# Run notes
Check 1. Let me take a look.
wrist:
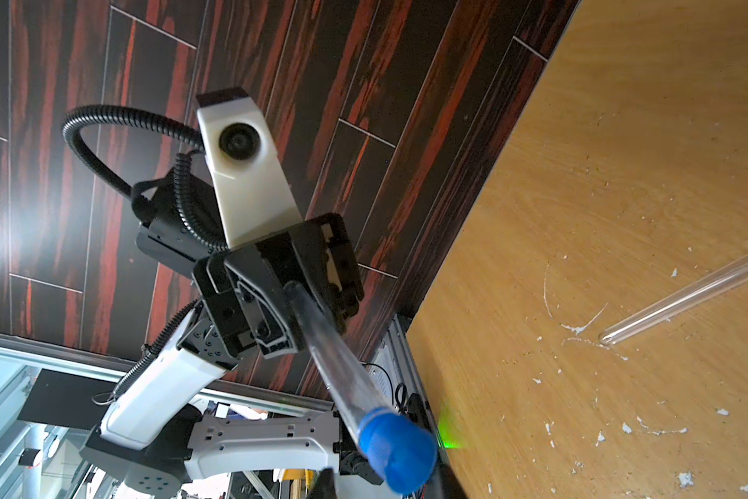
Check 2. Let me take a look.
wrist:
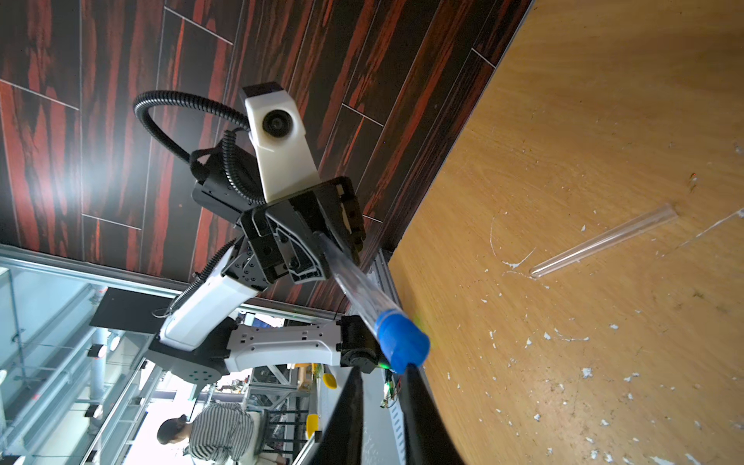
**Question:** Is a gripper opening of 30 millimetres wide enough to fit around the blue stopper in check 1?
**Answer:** yes

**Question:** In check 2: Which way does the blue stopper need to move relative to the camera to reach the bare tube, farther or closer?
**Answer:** farther

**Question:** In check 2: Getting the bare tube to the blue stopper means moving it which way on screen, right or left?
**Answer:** left

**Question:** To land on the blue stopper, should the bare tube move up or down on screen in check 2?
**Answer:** down

